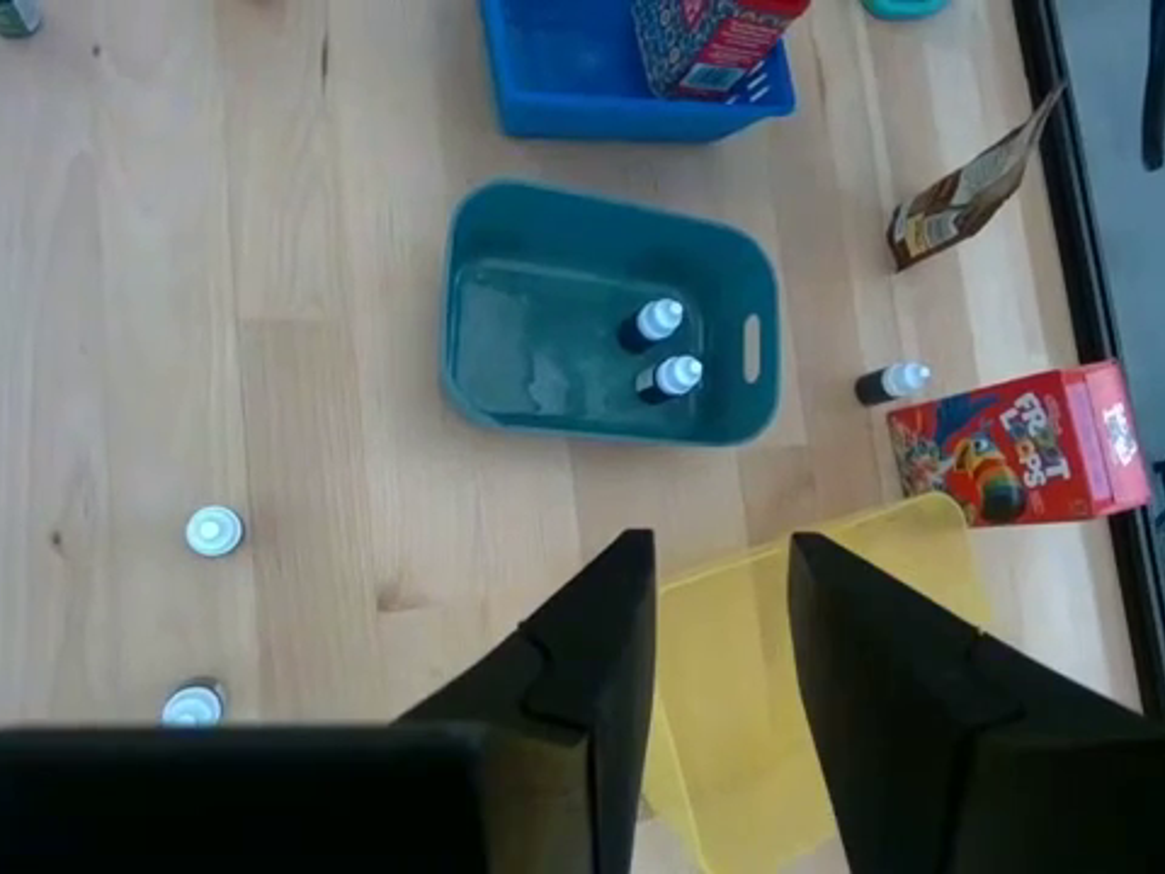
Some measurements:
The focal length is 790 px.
> Does the red carton at pixel (1025, 447) span less than 0.1 m in width? (yes/no)
Yes
> When the red carton at pixel (1025, 447) is moved to the small bottle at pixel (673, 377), does it go right or left in the photo?
left
> Where is the red carton at pixel (1025, 447) relative to the yellow tray at pixel (734, 773) in the image, left or right?
right
> Given the yellow tray at pixel (734, 773), is the red carton at pixel (1025, 447) down or up from it in the picture?
up
